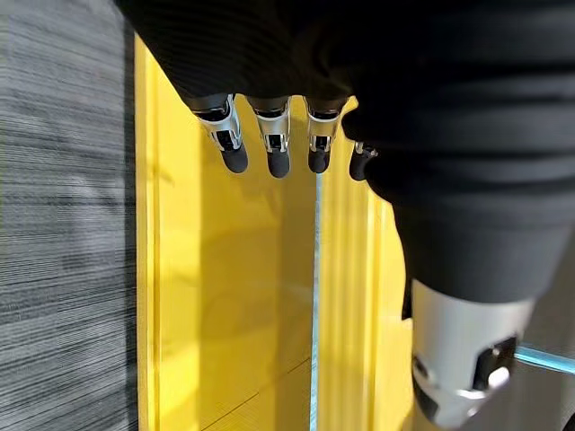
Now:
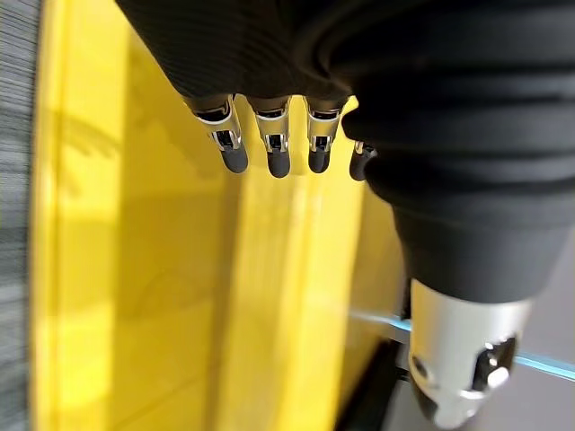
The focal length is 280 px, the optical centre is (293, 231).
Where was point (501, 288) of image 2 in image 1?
on the gripper
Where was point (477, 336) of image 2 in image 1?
on the gripper
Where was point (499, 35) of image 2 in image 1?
on the gripper
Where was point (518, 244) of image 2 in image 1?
on the gripper
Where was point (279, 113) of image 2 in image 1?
on the gripper
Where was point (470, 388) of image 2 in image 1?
on the gripper
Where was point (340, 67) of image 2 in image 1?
on the gripper
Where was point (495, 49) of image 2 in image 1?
on the gripper
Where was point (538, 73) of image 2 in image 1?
on the gripper
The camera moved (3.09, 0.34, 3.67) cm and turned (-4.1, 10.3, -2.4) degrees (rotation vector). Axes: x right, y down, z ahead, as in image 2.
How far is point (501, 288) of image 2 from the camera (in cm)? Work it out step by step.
Same point in image 1: it moves with the camera, so can't triangulate
Depth ≈ 5.5 cm
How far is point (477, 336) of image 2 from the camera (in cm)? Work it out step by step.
Same point in image 1: it moves with the camera, so can't triangulate
Depth ≈ 6.2 cm
